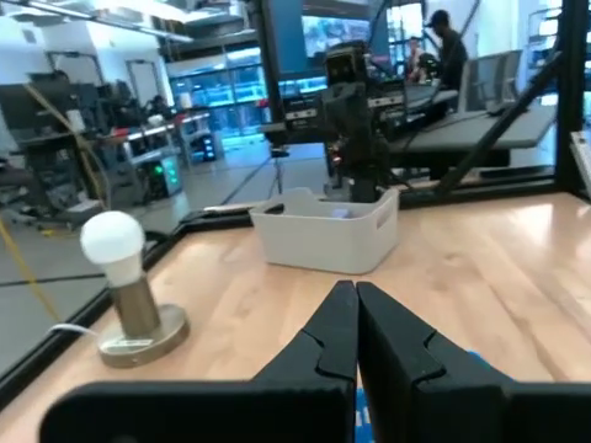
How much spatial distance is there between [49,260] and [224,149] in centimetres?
255.1

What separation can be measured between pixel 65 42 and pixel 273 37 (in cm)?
525.1

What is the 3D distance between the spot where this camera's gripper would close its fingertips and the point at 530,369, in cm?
29.3

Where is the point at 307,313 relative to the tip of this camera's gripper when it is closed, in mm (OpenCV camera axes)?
(-2, 86, 355)

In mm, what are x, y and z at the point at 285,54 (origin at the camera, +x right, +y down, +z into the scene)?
(-28, -473, 1138)

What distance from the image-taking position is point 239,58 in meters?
5.119

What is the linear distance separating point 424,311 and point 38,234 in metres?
5.107

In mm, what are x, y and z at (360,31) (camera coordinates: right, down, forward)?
(222, -649, 1355)

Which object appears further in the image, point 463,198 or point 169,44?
point 169,44

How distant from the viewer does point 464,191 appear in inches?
29.41

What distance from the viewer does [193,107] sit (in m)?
5.252

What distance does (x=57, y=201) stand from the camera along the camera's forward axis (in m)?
4.514

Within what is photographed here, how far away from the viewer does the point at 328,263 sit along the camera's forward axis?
1.792ft

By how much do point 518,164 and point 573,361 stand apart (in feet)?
2.232

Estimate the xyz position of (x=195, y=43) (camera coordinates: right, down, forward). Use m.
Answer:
(-1.298, -2.315, 5.268)

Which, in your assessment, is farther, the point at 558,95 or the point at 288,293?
the point at 558,95

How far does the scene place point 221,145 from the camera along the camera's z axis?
5.421 m

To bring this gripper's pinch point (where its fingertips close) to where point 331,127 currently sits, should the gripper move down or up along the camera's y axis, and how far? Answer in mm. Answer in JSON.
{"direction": "up", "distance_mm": 153}

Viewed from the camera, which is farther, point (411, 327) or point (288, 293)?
point (288, 293)

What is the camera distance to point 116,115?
4.838 meters

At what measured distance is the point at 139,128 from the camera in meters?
4.949

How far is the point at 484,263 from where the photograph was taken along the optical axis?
1.651 ft

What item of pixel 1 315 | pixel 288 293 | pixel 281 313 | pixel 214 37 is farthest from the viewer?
pixel 214 37

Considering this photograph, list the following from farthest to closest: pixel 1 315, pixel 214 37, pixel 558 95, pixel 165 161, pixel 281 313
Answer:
pixel 214 37 → pixel 165 161 → pixel 1 315 → pixel 558 95 → pixel 281 313

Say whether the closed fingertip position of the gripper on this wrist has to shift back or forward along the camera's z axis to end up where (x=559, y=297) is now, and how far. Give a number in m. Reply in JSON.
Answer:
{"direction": "forward", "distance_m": 0.299}

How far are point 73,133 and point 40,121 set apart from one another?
1.104 ft

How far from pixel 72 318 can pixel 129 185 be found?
15.394 ft
